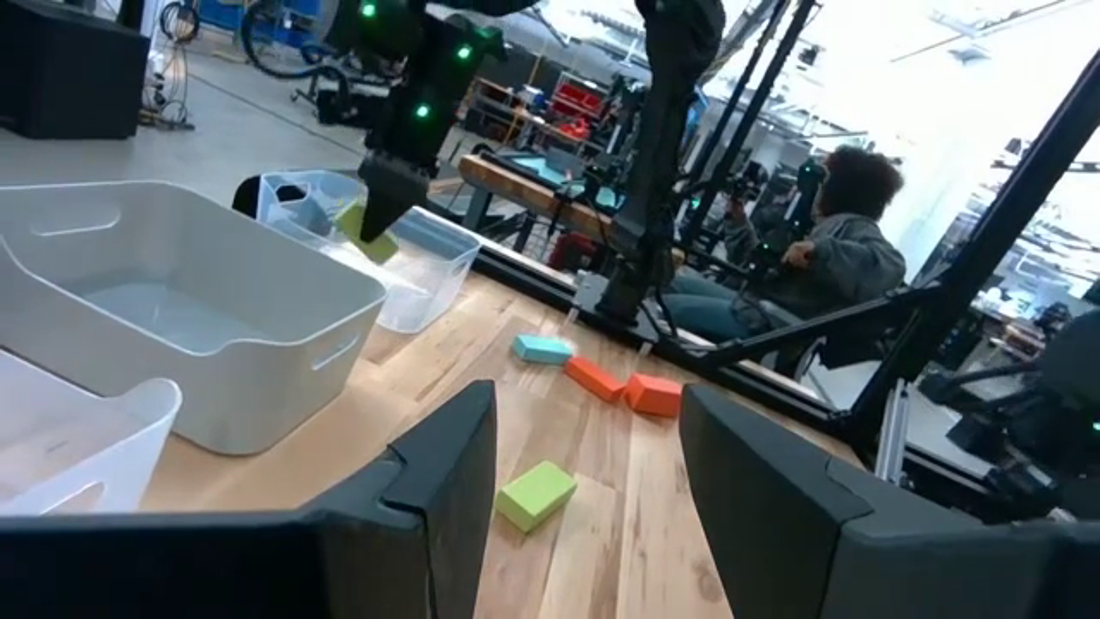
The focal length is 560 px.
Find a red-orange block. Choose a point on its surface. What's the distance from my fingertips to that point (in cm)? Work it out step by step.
Where the fingertips would meet: at (605, 412), depth ~ 11.0 cm
Red-orange block: at (586, 372), depth ~ 57.6 cm
Ahead = object depth - fingertip depth = 57.6 - 11.0 = 46.6 cm
Right of the fingertips ~ 2.4 cm
Down from the fingertips ~ 4.0 cm
Distance = sqrt(ahead**2 + right**2 + down**2) = sqrt(46.6**2 + 2.4**2 + 4.0**2) = 46.8 cm
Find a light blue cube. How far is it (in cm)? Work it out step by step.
Pixel: (537, 349)
Edges: (512, 346), (572, 353)
Size in pixels = sqrt((572 - 512)**2 + (353 - 346)**2) = 60 px
Real size ~ 6.6 cm
Distance from the camera = focal length * real size / size in pixels = 560 * 6.6 / 60 = 61.6 cm
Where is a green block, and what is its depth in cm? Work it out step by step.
Pixel: (537, 492)
Edges: (521, 477), (550, 513)
Size in pixels = sqrt((550 - 521)**2 + (513 - 477)**2) = 46 px
Real size ~ 2.9 cm
Distance from the camera = focal length * real size / size in pixels = 560 * 2.9 / 46 = 35.3 cm
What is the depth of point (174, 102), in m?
3.832
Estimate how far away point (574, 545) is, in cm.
34.9
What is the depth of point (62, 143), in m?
2.769
